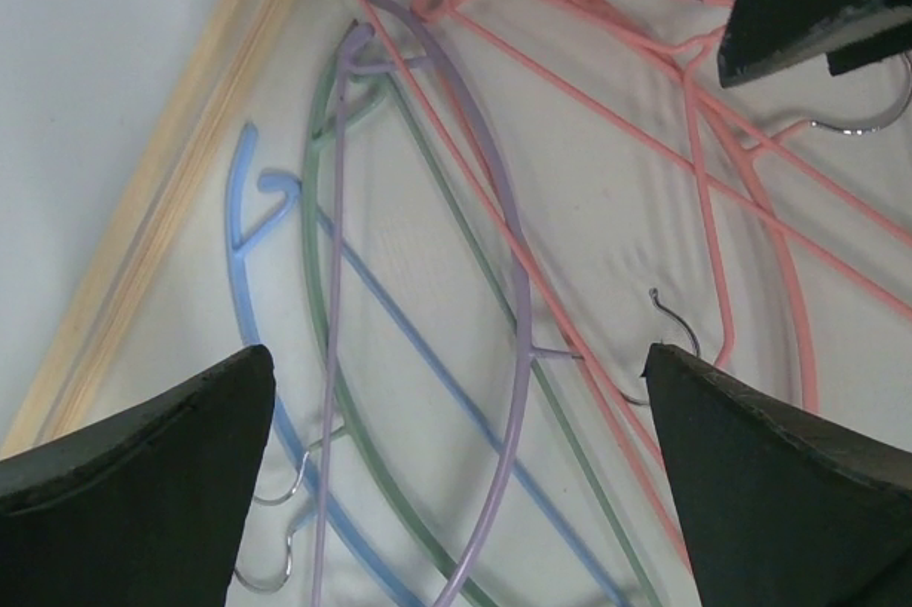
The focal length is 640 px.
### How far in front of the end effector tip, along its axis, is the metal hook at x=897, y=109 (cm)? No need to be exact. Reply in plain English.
The along-axis distance from the fingertips to the metal hook at x=897, y=109 works out to 16 cm.

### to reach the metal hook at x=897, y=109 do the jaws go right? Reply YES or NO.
YES

